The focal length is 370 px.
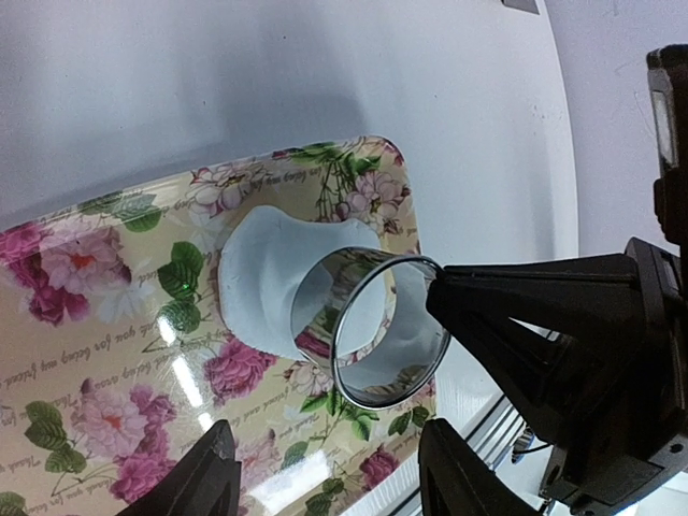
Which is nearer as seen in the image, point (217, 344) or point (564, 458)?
point (564, 458)

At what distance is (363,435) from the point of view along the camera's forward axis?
213mm

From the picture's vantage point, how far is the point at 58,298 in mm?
107

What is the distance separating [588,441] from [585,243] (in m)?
0.529

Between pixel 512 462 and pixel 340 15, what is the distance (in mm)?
527

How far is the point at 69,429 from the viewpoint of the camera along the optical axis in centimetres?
10.7

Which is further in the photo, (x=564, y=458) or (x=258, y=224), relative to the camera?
(x=258, y=224)

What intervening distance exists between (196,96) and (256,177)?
45mm

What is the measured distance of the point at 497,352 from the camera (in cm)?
13.0

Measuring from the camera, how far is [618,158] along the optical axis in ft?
1.391

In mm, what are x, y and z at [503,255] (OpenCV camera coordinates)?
(155, 3, 314)

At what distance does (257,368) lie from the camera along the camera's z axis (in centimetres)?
16.1

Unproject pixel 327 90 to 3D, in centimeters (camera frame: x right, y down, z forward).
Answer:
(-0.4, -8.3, 17.7)

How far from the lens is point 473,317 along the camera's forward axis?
0.137 meters

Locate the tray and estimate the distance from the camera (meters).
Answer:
(97,355), 0.116 meters

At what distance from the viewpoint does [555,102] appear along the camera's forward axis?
1.313 feet

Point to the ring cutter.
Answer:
(355, 278)

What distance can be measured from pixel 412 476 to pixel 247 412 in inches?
7.29

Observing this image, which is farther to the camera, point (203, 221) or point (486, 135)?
point (486, 135)
